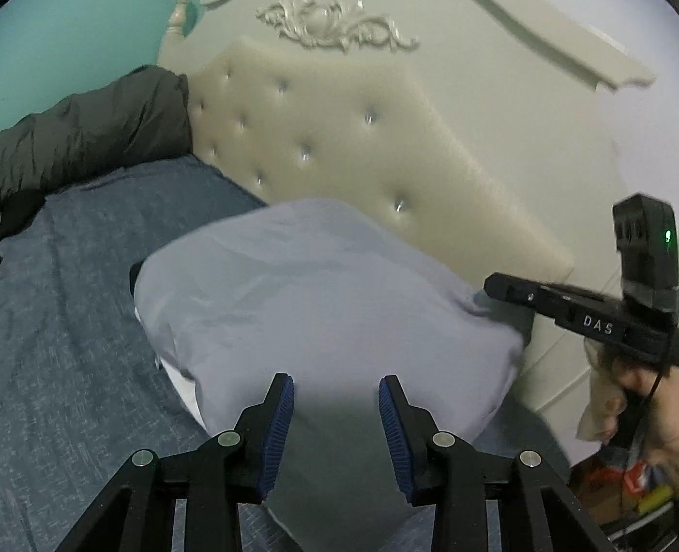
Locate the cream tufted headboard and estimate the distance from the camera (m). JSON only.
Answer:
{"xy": [344, 132], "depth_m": 0.413}

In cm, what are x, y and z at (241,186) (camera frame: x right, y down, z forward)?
(-20.7, -19.5, 59.6)

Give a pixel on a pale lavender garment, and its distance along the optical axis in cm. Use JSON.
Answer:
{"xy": [315, 302], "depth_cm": 20.5}

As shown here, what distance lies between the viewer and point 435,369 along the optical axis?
174 millimetres

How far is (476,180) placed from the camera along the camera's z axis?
1.074 feet

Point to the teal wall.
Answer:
(44,31)

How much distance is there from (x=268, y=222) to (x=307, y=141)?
241 millimetres

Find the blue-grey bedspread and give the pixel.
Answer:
[44,360]

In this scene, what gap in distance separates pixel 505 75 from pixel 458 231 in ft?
0.723

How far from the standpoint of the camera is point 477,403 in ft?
0.527

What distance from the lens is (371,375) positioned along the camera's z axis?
16.2 centimetres

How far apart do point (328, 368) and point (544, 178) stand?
327mm

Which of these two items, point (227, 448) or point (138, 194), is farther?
point (138, 194)

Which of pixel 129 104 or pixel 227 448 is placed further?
pixel 129 104

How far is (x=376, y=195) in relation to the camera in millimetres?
418

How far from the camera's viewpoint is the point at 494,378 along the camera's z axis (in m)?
0.180

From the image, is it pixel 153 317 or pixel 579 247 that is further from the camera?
pixel 579 247

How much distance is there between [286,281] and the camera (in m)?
0.220

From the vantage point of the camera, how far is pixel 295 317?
0.629ft

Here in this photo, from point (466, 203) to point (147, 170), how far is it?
2.170ft

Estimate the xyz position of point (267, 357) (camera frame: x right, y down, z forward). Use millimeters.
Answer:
(-40, 46, 161)
